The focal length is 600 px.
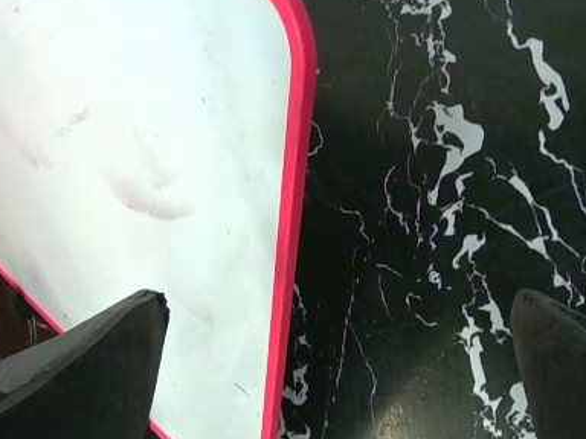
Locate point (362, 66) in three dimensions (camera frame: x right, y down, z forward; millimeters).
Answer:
(42, -92, 359)

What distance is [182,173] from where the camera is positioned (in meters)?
0.23

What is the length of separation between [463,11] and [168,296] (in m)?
0.22

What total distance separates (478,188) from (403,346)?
0.309ft

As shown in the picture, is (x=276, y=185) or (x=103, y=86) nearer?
(x=276, y=185)

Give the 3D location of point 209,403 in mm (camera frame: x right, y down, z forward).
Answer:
(-40, 90, 295)

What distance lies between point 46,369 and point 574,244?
25.6 centimetres

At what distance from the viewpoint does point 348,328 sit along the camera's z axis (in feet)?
1.11

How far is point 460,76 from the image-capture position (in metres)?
0.33

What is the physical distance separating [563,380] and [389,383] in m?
0.22

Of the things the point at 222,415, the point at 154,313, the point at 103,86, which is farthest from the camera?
the point at 222,415

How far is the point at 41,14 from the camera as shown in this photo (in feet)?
0.88

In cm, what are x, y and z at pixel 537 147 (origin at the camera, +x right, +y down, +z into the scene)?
(12.6, -3.7, 29.7)

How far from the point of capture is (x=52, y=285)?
0.40 metres

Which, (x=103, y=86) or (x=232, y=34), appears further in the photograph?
(x=103, y=86)

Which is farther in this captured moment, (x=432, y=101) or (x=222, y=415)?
(x=432, y=101)

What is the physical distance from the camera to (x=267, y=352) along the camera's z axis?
0.24 meters

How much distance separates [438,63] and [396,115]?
0.04 m

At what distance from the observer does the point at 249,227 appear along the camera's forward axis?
0.21m

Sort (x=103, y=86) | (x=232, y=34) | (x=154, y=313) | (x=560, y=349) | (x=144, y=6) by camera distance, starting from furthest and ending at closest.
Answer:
(x=103, y=86), (x=144, y=6), (x=232, y=34), (x=154, y=313), (x=560, y=349)

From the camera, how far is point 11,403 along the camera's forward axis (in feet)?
0.27

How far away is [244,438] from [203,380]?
0.03 meters

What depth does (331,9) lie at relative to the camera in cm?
37.7
